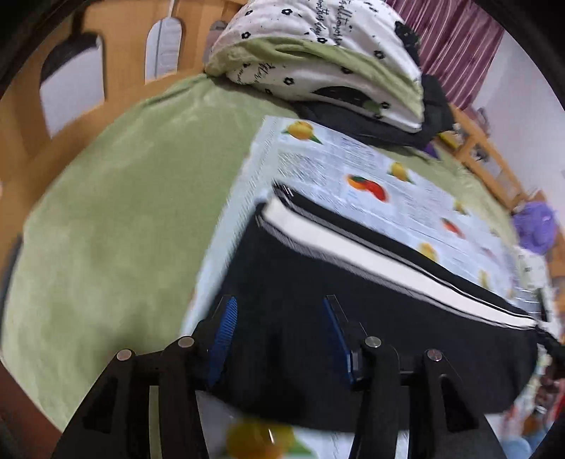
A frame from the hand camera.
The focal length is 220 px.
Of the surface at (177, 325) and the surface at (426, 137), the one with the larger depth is the surface at (426, 137).
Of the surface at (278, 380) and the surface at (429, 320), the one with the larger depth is the surface at (429, 320).
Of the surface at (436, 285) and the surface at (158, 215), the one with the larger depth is the surface at (436, 285).
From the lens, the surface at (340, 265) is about 22.7 cm away.
